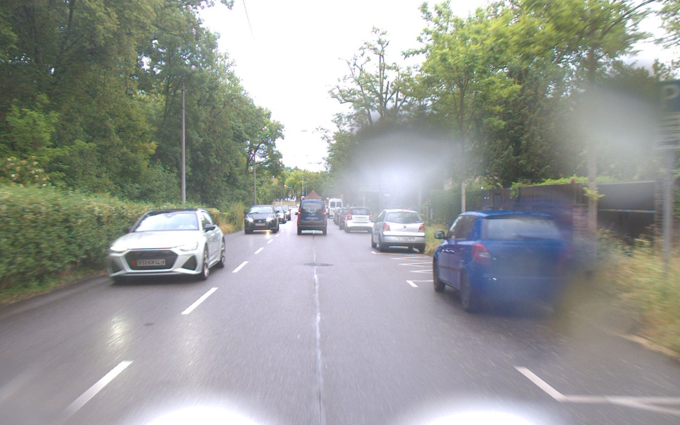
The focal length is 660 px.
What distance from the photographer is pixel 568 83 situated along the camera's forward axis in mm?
36056

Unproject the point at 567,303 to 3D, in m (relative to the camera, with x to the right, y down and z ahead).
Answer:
(3.38, 1.29, 9.82)

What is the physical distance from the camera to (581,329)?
8.67 meters

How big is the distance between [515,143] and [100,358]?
2814 centimetres

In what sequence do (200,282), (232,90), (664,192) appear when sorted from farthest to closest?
(232,90) > (664,192) > (200,282)

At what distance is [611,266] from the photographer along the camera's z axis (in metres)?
11.6

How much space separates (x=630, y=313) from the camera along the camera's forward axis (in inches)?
333

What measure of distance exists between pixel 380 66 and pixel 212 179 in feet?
83.2

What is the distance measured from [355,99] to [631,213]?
3442 centimetres

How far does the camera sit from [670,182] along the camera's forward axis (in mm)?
15438

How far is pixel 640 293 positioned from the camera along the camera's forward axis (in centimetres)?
849

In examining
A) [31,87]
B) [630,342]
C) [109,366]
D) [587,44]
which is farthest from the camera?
[31,87]

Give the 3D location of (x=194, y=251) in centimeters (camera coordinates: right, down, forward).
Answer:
(-306, 78, 1379)

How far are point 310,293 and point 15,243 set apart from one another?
16.4ft

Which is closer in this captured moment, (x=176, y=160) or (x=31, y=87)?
(x=31, y=87)

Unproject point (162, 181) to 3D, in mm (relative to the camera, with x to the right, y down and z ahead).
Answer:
(-12871, -2113, 47354)

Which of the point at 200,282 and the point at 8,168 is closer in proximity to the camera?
the point at 200,282

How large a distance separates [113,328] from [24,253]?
3.89 metres

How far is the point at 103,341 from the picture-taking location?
7431 mm

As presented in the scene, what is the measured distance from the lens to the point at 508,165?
97.2 ft

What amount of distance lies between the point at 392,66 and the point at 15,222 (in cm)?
4258

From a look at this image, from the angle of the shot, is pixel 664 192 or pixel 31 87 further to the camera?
pixel 31 87

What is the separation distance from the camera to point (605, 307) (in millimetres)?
8897
